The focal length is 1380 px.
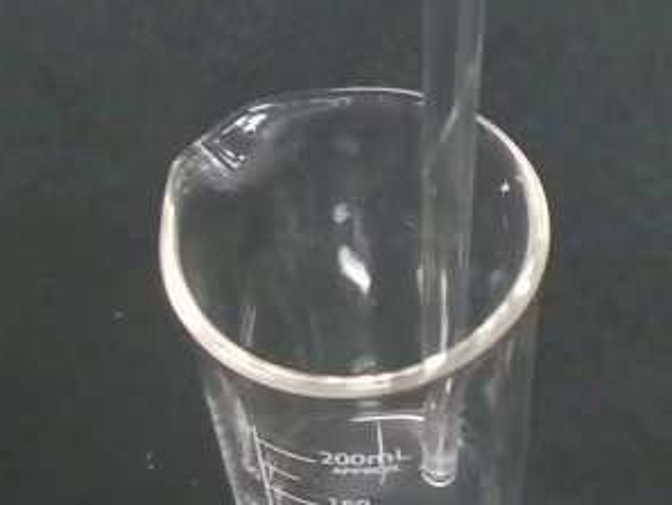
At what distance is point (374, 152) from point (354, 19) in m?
0.163

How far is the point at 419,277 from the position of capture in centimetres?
28.4

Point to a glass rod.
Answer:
(453, 116)

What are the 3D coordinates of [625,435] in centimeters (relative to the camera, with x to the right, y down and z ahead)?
(6.8, 4.3, 32.5)

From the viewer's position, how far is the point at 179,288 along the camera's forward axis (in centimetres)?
23.6

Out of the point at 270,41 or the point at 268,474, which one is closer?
the point at 268,474

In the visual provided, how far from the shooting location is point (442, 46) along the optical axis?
41.1cm

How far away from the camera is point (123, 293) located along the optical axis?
0.361m

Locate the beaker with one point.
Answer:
[354,377]

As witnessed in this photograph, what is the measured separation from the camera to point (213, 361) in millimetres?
231

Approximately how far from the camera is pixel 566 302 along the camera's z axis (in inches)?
13.81

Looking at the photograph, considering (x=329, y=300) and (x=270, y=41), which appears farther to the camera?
(x=270, y=41)

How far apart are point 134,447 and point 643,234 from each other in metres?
0.142

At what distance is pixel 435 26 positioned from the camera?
0.417 meters

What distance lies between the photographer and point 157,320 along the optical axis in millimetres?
355

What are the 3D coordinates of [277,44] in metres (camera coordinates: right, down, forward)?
(-0.018, -0.062, 0.419)

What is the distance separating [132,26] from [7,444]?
0.152 meters

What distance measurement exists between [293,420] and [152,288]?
134 millimetres

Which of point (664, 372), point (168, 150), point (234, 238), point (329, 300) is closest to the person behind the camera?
point (234, 238)
